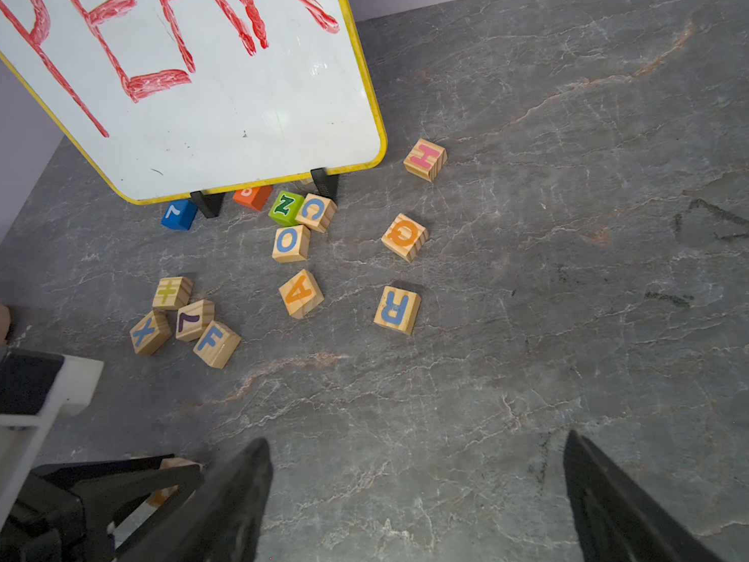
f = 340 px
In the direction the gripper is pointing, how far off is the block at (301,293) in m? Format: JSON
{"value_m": 0.196}
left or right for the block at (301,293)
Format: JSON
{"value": "left"}
